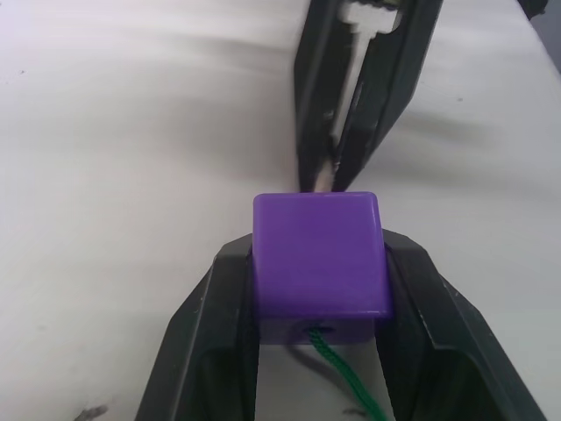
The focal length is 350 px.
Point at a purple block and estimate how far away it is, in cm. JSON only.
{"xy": [320, 264], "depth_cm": 7.3}
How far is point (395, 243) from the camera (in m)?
0.080
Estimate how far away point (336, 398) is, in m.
0.081
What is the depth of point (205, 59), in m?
0.143
